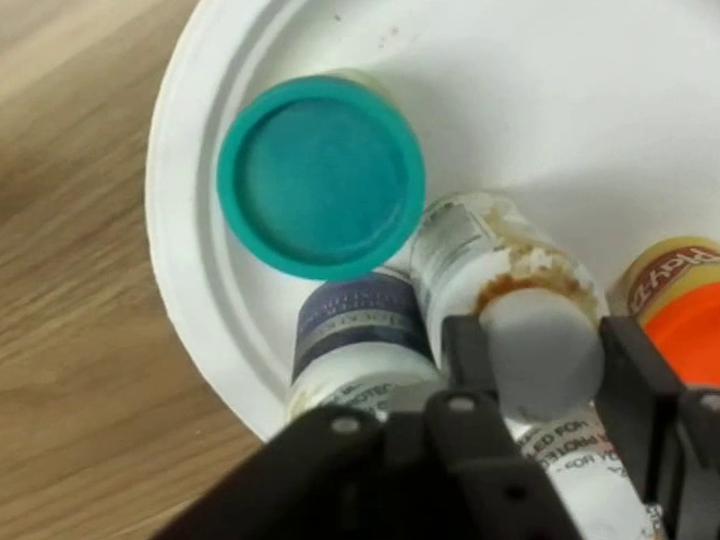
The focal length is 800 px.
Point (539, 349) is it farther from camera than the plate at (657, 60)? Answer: no
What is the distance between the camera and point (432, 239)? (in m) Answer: Looks like 0.222 metres.
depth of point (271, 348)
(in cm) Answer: It's roughly 27.3 centimetres from the lens.
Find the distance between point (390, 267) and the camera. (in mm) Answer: Depth: 241 millimetres.
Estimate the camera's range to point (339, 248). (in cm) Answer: It's roughly 20.5 centimetres from the lens.
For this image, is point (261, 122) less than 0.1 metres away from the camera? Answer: no
